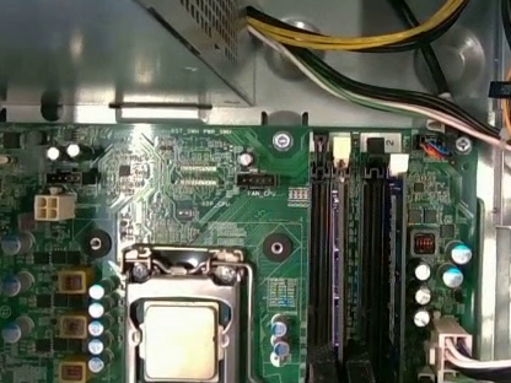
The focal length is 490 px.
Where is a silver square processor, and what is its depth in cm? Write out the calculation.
Pixel: (179, 348)
Edge pixels: (179, 302), (179, 381)
Span in the image = 381 - 302 = 79 px
Actual span ≈ 3.2 cm
Distance from the camera = focal length * actual span / span in the image = 490 * 3.2 / 79 = 19.8 cm
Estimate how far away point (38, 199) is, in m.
0.189
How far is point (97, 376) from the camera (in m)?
0.199
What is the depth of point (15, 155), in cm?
20.0
